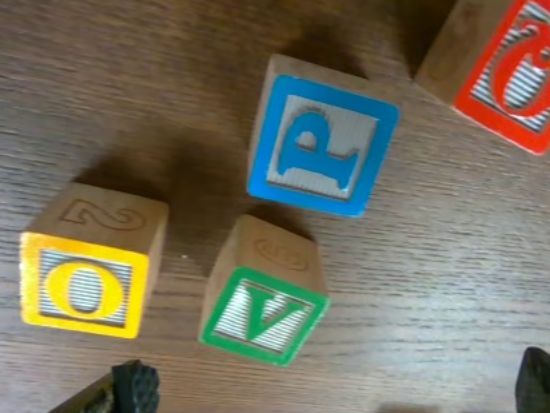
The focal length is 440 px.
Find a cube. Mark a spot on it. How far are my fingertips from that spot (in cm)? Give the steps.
Where the fingertips would meet: at (317, 383), depth ≈ 9.5 cm
Cube: at (91, 242), depth ≈ 10.9 cm
Ahead = object depth - fingertip depth = 10.9 - 9.5 = 1.4 cm
Right of the fingertips ≈ -5.7 cm
Down from the fingertips ≈ -3.0 cm
Straight-line distance = √(ahead² + right² + down²) = √(1.4² + (-5.7)² + (-3.0)²) = 6.6 cm
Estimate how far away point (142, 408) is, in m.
0.085
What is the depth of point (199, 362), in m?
0.173
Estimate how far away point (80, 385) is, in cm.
17.1
